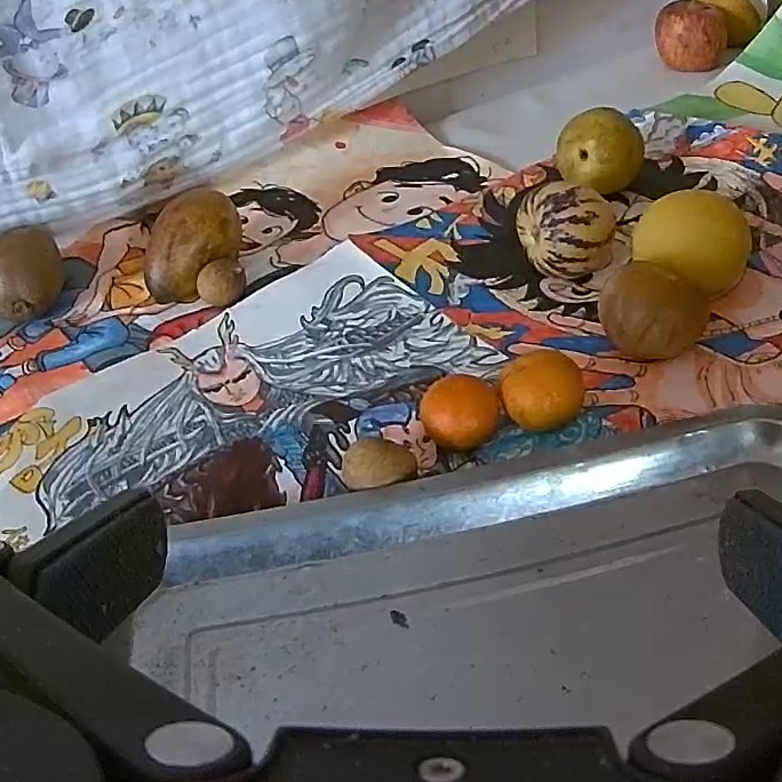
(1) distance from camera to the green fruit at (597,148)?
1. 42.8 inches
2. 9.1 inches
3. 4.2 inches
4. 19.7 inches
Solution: 4
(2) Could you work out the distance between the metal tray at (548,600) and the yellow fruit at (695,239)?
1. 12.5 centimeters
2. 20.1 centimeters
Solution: 2
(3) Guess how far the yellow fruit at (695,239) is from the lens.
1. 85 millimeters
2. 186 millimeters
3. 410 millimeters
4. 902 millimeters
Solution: 3
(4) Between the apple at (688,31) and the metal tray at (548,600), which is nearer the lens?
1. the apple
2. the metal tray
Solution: 2
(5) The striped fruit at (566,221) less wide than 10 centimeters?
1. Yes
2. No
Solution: 1
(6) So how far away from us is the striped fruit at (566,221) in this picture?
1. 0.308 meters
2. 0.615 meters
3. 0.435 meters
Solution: 3
